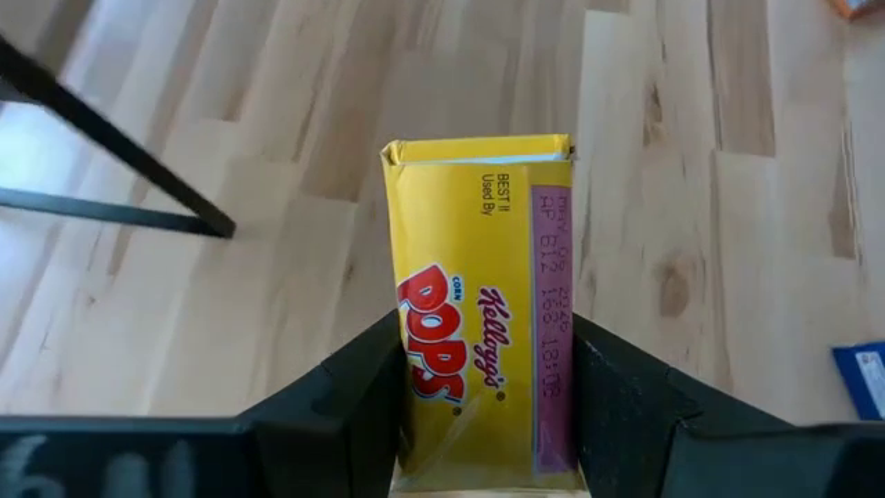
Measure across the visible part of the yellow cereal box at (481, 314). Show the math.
Real span ≈ 3.1 cm
Edge pixels: (401, 317), (570, 311)
Span in pixels = √((570 − 401)² + (317 − 311)²) = 169 px
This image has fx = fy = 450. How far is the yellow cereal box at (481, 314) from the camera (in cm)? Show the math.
Depth = focal length × real span / span in pixels = 450 × 3.1 / 169 = 8.3 cm
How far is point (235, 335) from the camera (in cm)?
25.9
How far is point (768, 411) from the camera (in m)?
0.249
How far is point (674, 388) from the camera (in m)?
0.067
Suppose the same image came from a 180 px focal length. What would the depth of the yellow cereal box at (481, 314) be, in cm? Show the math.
Depth = focal length × real span / span in pixels = 180 × 3.1 / 169 = 3.3 cm
